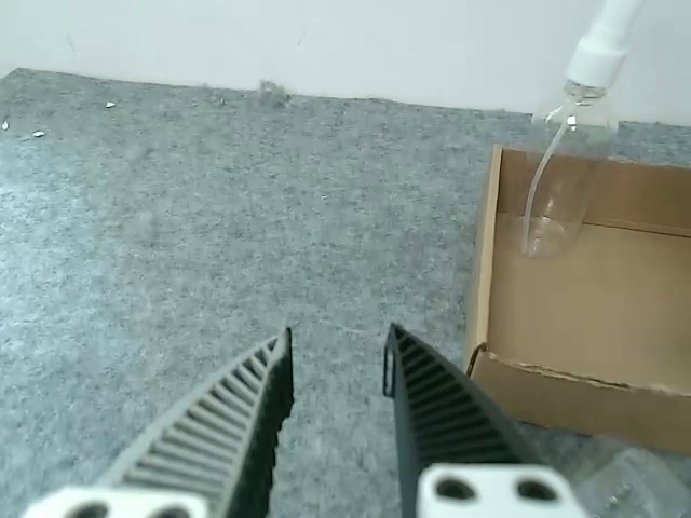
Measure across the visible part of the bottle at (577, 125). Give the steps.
Actual span ~ 4.3 cm
Edges: (537, 111), (613, 138)
Span in pixels = sqrt((613 - 537)**2 + (138 - 111)**2) = 81 px
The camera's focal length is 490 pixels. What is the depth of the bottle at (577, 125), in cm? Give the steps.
Depth = focal length * actual span / span in pixels = 490 * 4.3 / 81 = 26.0 cm
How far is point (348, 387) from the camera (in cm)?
23.5
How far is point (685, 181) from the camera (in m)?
0.298
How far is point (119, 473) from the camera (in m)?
0.081
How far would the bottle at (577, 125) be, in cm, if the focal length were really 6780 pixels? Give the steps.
Depth = focal length * actual span / span in pixels = 6780 * 4.3 / 81 = 359.9 cm
